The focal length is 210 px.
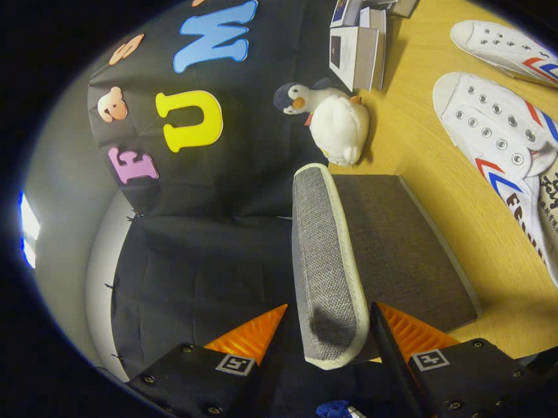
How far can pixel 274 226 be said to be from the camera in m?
1.126

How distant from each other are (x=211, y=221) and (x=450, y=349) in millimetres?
1186

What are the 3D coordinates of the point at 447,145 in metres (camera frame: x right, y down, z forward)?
(0.201, -0.100, 0.187)

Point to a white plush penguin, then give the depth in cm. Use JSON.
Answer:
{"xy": [336, 120], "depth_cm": 39.0}

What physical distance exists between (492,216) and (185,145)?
1040 millimetres

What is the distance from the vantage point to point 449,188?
0.195 meters

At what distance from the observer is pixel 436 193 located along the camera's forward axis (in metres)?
0.220

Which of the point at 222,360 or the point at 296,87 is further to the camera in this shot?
the point at 296,87

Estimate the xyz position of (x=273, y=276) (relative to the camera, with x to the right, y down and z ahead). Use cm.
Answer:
(-3.4, 35.3, 93.2)

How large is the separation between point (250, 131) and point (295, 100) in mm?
378

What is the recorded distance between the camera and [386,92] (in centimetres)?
30.8

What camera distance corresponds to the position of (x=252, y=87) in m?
0.649

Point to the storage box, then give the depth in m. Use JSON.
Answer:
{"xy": [407, 248], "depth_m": 0.185}

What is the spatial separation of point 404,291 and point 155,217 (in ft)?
4.454

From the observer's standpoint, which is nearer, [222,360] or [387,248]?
[222,360]

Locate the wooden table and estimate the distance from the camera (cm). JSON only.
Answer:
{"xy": [426, 140], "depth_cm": 22.9}

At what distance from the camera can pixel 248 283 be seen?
90.5 cm

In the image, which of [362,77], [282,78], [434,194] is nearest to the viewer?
[434,194]

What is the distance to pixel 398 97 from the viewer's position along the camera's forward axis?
0.274 metres

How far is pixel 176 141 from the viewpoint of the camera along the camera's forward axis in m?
0.841
